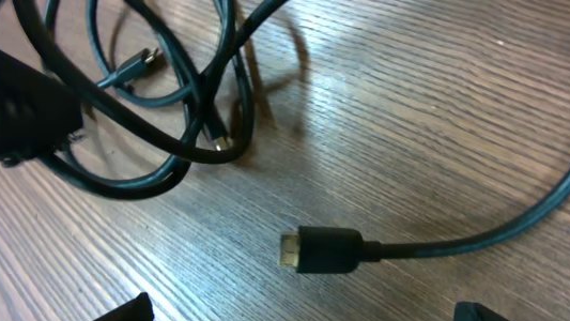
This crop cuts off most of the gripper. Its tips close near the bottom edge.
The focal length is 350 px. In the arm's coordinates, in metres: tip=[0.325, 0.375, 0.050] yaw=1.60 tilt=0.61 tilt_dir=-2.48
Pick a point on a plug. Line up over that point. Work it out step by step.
Plug: at (324, 250)
Going straight down, the gripper lands at: (361, 279)
Gap right in the picture ≈ -0.003 m
Gap up in the picture ≈ 0.016 m
Picture right, in the arm's axes = (cos(yaw), sin(yaw)) = (cos(1.60), sin(1.60)) = (-0.029, 1.000)
Picture up, in the arm's axes = (-sin(yaw), cos(yaw)) = (-1.000, -0.029)
Move = gap right × picture right + gap up × picture up = -0.003 × (-0.029, 1.000) + 0.016 × (-1.000, -0.029) = (-0.016, -0.003) m
Target = tip + move = (0.325, 0.375) + (-0.016, -0.003) = (0.309, 0.372) m
Distance to move = √((-0.016)² + (-0.003)²) = 0.016 m
Already lined up (within 0.02 m)? 0.016 < 0.02, so yes
